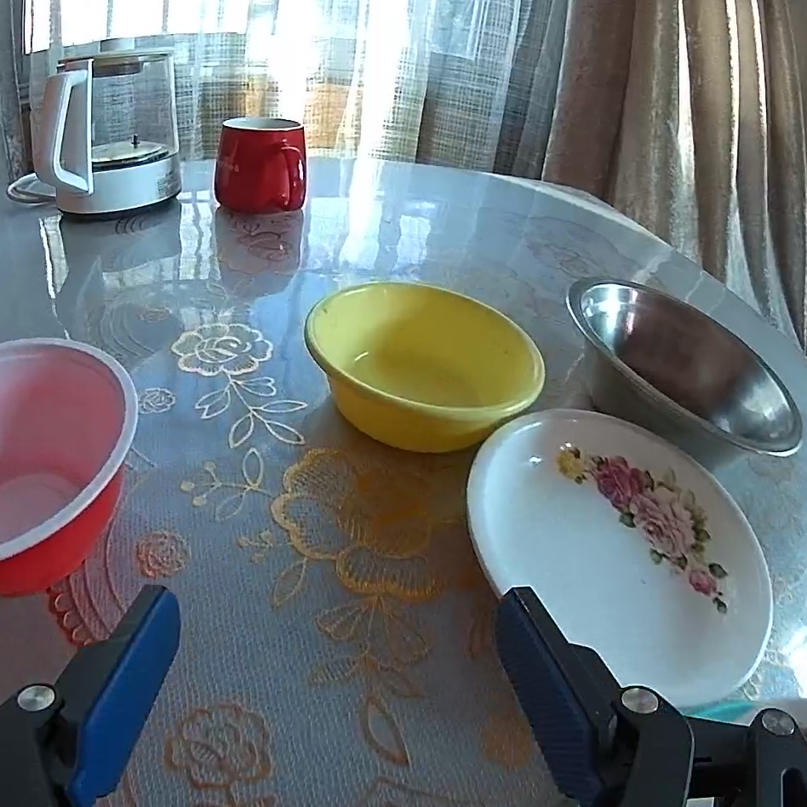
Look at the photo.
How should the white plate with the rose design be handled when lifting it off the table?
Grip it gently by the rim and keep it level, since it could chip or break if dropped.
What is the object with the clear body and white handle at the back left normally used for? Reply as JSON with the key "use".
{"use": "boiling water"}
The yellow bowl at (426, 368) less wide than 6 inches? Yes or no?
yes
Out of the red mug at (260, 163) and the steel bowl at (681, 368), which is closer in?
the steel bowl
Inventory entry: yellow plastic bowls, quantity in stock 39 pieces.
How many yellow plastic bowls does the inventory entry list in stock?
The entry lists 39 pieces in stock.
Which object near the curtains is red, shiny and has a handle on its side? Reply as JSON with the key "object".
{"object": "mug"}
